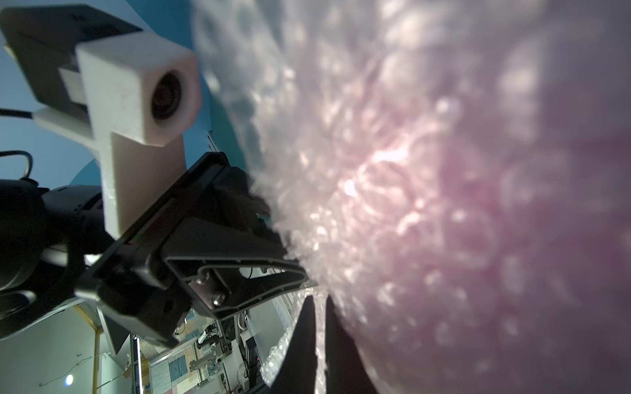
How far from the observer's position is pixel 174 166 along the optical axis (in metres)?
0.130

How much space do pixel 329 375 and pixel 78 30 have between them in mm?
129

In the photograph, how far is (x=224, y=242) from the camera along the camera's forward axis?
0.116 metres

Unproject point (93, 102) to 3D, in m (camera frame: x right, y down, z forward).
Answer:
(-0.072, -0.026, 0.072)

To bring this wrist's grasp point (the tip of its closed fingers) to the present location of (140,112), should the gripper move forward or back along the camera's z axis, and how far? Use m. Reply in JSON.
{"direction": "back", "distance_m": 0.023}

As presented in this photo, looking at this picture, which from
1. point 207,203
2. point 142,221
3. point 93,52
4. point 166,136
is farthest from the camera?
point 207,203

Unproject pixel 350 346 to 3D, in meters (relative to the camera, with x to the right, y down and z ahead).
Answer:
(0.011, 0.045, 0.068)

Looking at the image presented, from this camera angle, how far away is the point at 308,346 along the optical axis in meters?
0.068

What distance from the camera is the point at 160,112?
0.083m

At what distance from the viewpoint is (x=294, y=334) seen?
0.073 metres

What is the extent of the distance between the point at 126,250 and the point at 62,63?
73mm

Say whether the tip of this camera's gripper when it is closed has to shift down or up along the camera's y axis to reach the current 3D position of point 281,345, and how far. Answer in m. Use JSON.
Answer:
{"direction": "down", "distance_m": 0.097}

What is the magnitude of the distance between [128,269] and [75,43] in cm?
8.5

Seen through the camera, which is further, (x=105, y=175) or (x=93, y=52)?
(x=105, y=175)

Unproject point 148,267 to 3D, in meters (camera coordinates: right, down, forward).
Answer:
(-0.077, 0.034, 0.102)

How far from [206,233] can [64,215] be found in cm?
10.8

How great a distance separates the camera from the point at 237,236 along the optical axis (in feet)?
0.393

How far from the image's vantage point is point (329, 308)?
84 mm

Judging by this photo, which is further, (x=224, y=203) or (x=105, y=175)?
(x=224, y=203)

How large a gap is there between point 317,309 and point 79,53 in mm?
112

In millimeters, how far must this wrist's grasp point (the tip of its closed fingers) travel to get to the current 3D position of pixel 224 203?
90

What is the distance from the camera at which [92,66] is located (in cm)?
6.6

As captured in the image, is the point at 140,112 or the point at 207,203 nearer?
the point at 140,112

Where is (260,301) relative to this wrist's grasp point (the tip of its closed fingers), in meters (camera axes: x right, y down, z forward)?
(-0.034, 0.015, 0.042)

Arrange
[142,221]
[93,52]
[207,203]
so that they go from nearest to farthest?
1. [93,52]
2. [142,221]
3. [207,203]

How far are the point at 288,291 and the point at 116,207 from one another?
9.4 cm

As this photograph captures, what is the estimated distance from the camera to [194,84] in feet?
0.299
